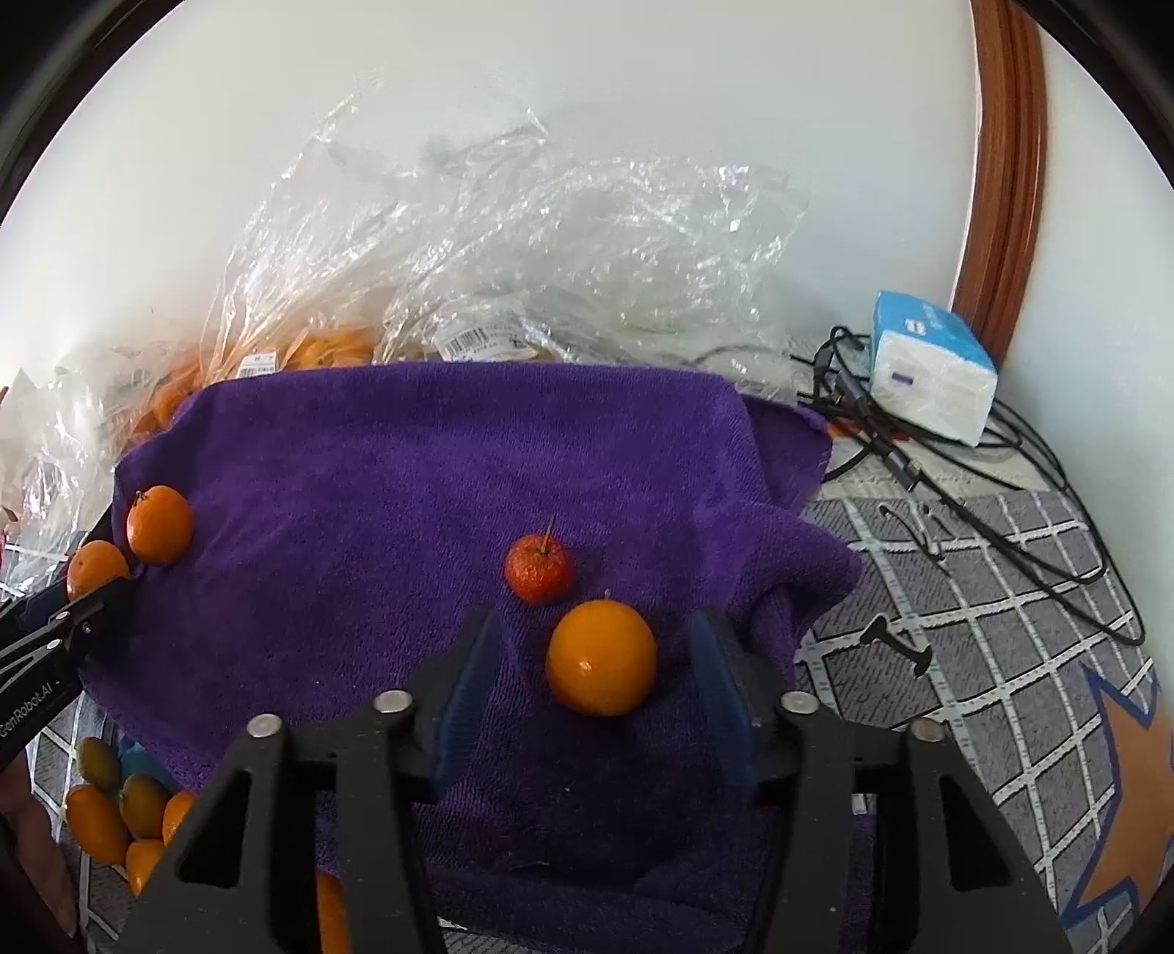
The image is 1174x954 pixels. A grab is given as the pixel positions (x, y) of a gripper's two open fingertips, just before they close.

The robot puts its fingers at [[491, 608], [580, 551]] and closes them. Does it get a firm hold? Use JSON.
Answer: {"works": true}

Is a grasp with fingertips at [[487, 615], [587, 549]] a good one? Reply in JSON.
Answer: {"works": true}

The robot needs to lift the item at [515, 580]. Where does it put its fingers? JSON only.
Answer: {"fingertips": [[476, 590], [604, 571]]}

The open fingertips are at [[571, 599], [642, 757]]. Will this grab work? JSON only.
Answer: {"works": true}

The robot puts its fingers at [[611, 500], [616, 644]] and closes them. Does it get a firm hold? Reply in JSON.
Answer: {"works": false, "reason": "finger_hits_object"}

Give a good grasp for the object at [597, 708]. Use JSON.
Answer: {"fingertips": [[511, 670], [689, 674]]}

